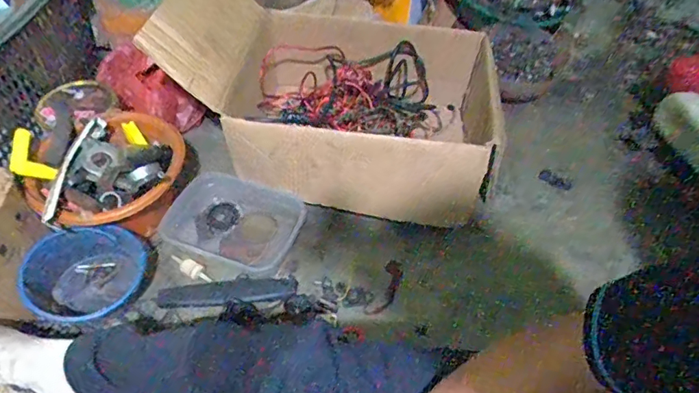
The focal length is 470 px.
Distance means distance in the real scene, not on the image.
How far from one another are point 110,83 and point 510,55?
90.7cm

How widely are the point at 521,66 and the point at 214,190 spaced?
31.30 inches

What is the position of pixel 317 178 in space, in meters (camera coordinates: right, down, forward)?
(-0.062, -0.035, 0.918)

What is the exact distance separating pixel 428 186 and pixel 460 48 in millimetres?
384

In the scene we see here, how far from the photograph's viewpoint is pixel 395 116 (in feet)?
3.300

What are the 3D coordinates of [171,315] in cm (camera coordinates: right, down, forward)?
(-31.5, 21.2, 84.0)

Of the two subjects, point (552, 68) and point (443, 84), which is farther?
point (443, 84)

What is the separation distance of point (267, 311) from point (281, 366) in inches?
3.76

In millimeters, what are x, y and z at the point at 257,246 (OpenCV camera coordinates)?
(-187, 102, 963)

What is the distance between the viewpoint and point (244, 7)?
1013 millimetres

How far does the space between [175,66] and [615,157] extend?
0.928 meters

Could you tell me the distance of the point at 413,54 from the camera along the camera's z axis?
1082 millimetres

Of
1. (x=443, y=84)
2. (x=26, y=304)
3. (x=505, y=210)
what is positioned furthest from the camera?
(x=443, y=84)

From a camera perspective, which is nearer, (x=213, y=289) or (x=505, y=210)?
(x=213, y=289)

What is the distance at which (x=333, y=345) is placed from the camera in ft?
2.691

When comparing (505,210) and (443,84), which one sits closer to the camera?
(505,210)

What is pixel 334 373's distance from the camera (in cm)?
79.8

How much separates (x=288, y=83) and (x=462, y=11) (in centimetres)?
68.4

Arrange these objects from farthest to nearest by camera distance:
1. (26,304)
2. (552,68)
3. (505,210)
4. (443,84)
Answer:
(443,84), (552,68), (505,210), (26,304)

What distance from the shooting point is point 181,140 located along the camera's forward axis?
903 mm

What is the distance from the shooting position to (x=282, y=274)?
34.30 inches

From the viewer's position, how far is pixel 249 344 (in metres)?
0.782

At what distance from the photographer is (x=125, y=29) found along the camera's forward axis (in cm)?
103.3
